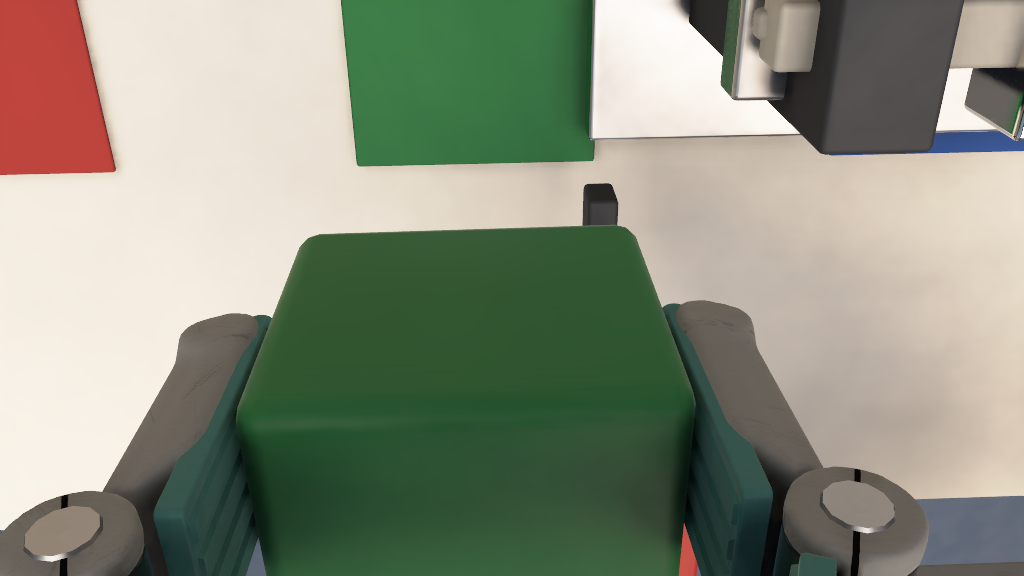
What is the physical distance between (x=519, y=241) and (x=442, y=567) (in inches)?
2.18

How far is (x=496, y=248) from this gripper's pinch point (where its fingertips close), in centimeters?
3.0

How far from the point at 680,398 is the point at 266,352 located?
5.6 cm

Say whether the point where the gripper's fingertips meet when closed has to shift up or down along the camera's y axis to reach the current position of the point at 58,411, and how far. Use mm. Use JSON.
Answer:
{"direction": "down", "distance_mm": 46}

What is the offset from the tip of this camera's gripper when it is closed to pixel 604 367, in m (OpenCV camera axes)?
(0.018, -0.009, -0.016)

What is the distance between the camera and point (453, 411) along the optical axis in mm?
113

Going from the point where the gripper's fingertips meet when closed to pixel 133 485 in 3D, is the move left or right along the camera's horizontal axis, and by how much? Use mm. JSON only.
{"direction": "left", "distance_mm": 38}

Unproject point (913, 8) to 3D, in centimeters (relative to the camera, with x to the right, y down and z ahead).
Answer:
(9.6, -6.7, 21.5)

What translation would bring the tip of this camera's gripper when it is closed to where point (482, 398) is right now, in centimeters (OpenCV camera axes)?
(0.2, -0.5, -2.1)

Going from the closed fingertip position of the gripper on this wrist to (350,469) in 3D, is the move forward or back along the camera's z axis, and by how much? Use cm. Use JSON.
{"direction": "back", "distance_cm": 1.9}

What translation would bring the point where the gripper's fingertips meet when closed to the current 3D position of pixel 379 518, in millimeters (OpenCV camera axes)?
(-12, 12, -15)

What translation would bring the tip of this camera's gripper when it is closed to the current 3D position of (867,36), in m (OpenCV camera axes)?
(0.092, -0.080, 0.082)

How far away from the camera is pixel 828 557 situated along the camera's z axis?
94mm

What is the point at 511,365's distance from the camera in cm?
11.9

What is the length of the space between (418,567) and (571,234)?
0.06m

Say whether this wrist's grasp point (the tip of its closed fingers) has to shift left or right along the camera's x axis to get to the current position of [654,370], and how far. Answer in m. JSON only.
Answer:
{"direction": "right", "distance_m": 0.025}

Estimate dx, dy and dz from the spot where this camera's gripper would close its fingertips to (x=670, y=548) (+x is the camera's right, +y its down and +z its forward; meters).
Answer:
(0.028, 0.017, -0.009)

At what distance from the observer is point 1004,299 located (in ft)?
1.52

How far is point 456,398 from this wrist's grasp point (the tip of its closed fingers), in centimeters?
2.2

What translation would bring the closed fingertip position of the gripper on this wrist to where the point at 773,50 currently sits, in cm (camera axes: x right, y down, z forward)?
(7.4, -8.1, 9.9)
